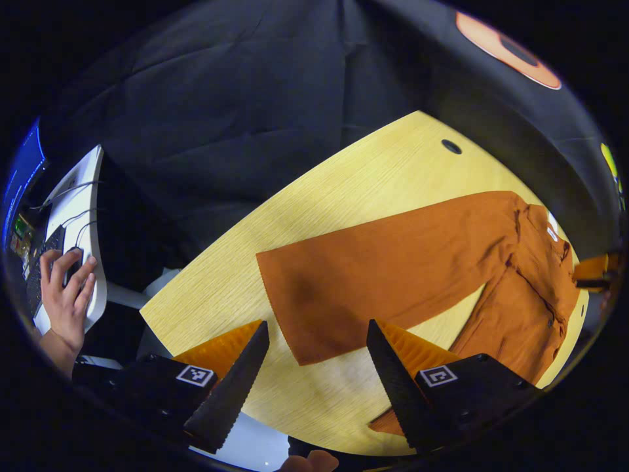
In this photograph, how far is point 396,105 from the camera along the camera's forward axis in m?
0.462

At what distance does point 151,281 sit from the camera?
800mm

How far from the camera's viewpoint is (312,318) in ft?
0.575

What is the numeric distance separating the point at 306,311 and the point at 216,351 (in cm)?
9.9

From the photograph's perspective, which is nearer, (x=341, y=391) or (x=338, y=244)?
(x=341, y=391)

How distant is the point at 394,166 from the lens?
0.955ft

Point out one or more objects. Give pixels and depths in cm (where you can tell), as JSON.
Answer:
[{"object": "garment", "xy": [521, 308]}, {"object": "outstretched sleeve", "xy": [386, 272], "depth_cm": 20.3}, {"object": "table", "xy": [324, 196], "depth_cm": 24.7}]

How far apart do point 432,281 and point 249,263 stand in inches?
7.74

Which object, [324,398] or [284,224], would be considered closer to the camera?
[324,398]

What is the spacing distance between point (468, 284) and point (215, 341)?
270mm

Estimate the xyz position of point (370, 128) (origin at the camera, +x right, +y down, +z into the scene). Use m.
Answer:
(0.177, -0.396, 0.580)

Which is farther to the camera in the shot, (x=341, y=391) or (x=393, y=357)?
(x=341, y=391)

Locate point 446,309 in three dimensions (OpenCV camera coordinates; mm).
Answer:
(147, 92, 187)

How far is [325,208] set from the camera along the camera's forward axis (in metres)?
0.239

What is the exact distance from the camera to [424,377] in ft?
0.189

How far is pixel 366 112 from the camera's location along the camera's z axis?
50.5 centimetres

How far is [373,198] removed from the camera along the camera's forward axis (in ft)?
0.831

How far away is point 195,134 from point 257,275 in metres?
0.472
